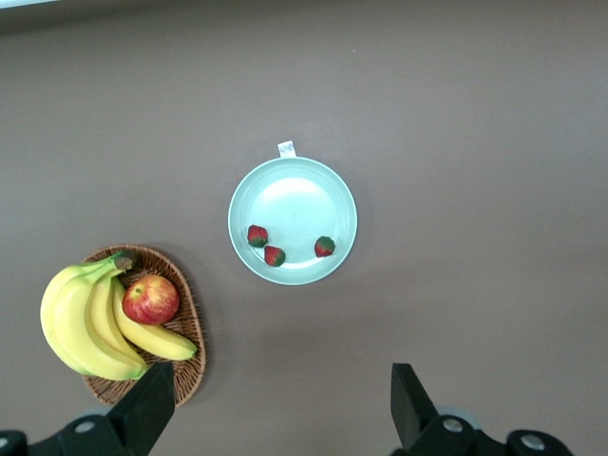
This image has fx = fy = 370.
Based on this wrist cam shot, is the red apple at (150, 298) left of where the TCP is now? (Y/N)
Y

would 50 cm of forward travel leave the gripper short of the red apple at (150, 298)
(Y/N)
N

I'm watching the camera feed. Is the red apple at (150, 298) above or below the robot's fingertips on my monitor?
above

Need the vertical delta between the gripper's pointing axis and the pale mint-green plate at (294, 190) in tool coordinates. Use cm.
up: 9.1

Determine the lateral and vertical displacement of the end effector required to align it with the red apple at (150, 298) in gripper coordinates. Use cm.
left: 21.4; down: 6.5

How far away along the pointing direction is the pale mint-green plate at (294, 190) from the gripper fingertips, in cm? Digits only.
42.4

